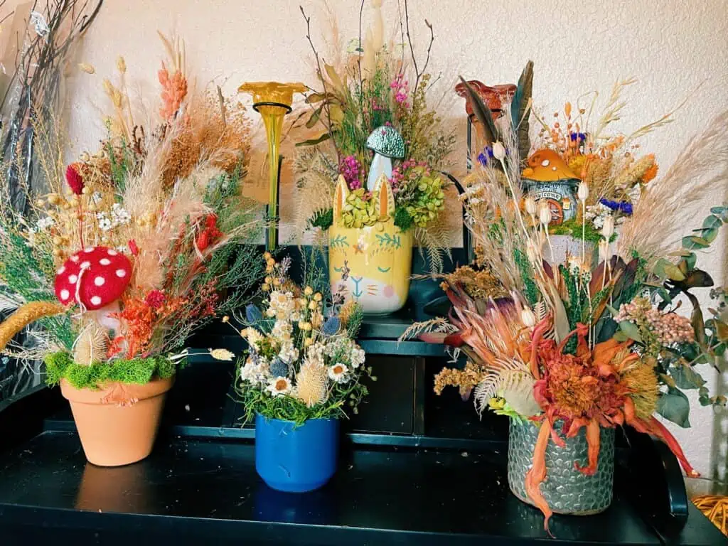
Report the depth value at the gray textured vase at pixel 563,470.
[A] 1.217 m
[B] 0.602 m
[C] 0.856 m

[C] 0.856 m

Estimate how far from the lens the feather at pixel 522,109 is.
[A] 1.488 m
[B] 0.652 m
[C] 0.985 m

[C] 0.985 m

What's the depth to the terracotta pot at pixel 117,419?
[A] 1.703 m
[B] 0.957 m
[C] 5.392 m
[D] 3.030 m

[B] 0.957 m

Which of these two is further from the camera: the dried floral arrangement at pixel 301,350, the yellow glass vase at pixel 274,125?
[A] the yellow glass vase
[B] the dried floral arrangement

[A] the yellow glass vase

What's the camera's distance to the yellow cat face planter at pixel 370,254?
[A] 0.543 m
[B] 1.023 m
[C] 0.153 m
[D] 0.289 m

[B] 1.023 m

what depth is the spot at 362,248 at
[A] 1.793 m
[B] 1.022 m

[B] 1.022 m

